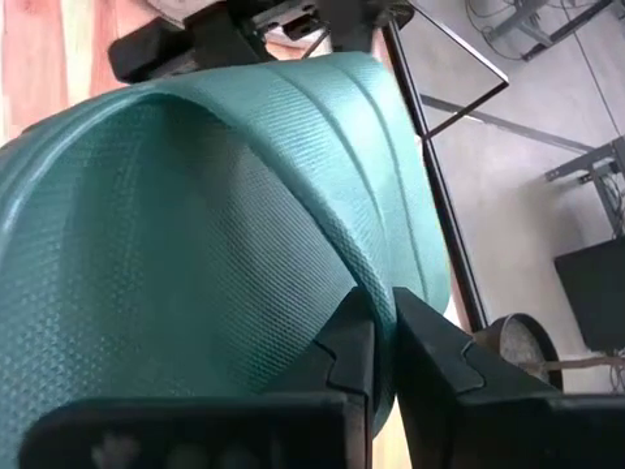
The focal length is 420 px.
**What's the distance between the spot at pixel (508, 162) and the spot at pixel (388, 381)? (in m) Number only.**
2.834

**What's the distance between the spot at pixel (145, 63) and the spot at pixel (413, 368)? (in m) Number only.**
0.198

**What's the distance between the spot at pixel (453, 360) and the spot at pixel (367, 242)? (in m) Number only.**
0.031

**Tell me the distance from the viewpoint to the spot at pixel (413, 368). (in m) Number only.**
0.076

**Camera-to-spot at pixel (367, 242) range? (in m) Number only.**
0.089

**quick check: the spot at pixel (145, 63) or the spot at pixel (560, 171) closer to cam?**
spot at pixel (145, 63)

